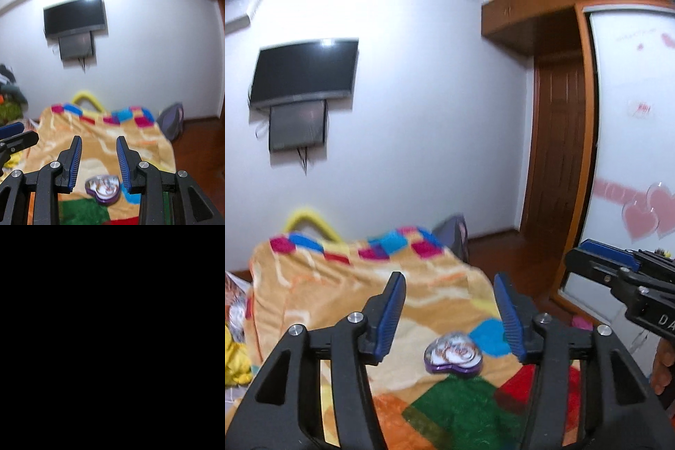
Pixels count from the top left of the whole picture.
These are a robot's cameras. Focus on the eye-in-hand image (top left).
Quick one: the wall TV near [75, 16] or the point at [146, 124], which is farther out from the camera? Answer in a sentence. Of the point at [146, 124] and the wall TV near [75, 16], the one farther from the camera is the wall TV near [75, 16].
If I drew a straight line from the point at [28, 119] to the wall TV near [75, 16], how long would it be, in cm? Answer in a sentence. A string stretched from the point at [28, 119] to the wall TV near [75, 16] would measure 122.9 cm.
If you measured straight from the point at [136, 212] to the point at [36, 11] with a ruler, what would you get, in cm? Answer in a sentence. The vector from the point at [136, 212] to the point at [36, 11] has a length of 208.3 cm.
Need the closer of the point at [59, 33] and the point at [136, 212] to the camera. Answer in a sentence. In the comparison between the point at [59, 33] and the point at [136, 212], the closer to the camera is the point at [136, 212].
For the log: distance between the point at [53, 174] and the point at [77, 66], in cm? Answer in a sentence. The point at [53, 174] and the point at [77, 66] are 154.1 cm apart.
